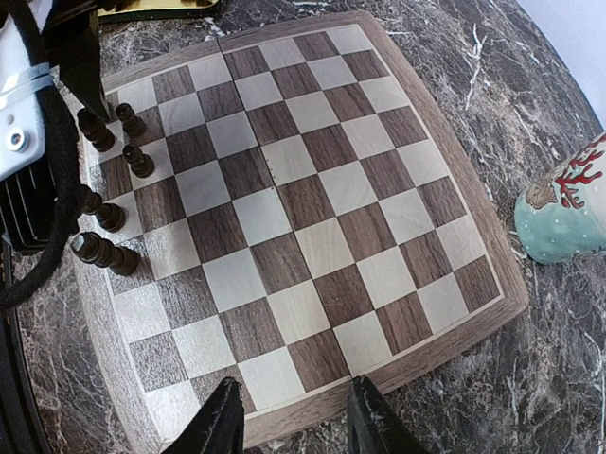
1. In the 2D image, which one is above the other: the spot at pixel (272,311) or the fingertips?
the spot at pixel (272,311)
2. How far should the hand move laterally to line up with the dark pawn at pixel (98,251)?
9.5 centimetres to the left
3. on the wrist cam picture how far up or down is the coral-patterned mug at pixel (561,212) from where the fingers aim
1.9 centimetres up
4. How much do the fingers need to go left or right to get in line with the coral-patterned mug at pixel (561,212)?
19.4 centimetres to the right
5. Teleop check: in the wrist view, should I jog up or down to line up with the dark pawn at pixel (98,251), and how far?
1.8 centimetres up
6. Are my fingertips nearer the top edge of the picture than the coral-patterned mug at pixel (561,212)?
no
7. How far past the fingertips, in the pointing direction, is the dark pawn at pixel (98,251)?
5.6 centimetres
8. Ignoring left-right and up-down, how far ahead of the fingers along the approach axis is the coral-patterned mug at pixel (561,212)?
10.8 centimetres
